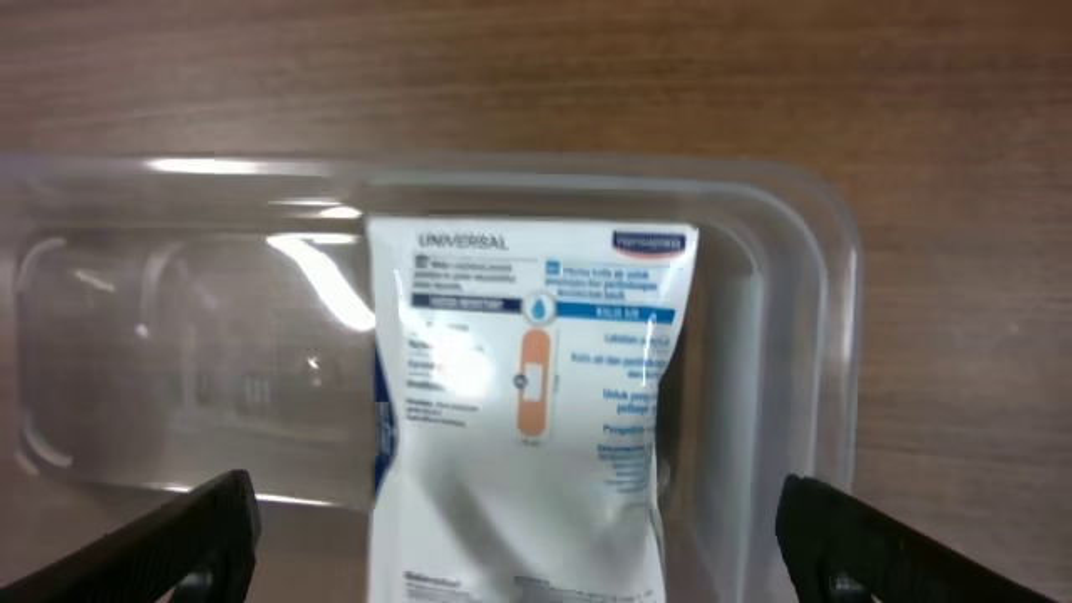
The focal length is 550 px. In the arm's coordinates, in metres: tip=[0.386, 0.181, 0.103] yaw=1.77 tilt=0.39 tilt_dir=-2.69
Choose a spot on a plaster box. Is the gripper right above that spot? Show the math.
Plaster box: at (528, 369)
Going straight down, the gripper lands at: (544, 446)
Gap right in the image: about -0.003 m
Gap up in the image: about 0.018 m
Image right, in the arm's axes = (cos(yaw), sin(yaw)) = (cos(1.77), sin(1.77)) = (-0.198, 0.980)
Image up, in the arm's axes = (-sin(yaw), cos(yaw)) = (-0.980, -0.198)
Move = gap right * image right + gap up * image up = -0.003 * (-0.198, 0.980) + 0.018 * (-0.980, -0.198) = (-0.017, -0.007) m
New position = tip + move = (0.386, 0.181) + (-0.017, -0.007) = (0.369, 0.174) m
Length of the move = sqrt((-0.017)^2 + (-0.007)^2) = 0.018 m
Lined up (within 0.02 m)? 0.018 < 0.02, so yes
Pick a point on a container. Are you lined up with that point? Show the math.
Container: at (804, 218)
Going straight down, the gripper lands at: (544, 446)
Gap right in the image: about 0.087 m
Gap up in the image: about 0.060 m
Image right, in the arm's axes = (cos(yaw), sin(yaw)) = (cos(1.77), sin(1.77)) = (-0.198, 0.980)
Image up, in the arm's axes = (-sin(yaw), cos(yaw)) = (-0.980, -0.198)
Move = gap right * image right + gap up * image up = 0.087 * (-0.198, 0.980) + 0.060 * (-0.980, -0.198) = (-0.076, 0.073) m
New position = tip + move = (0.386, 0.181) + (-0.076, 0.073) = (0.310, 0.254) m
Length of the move = sqrt((-0.076)^2 + 0.073^2) = 0.105 m
Lined up (within 0.02 m)? 0.105 >= 0.02, so no
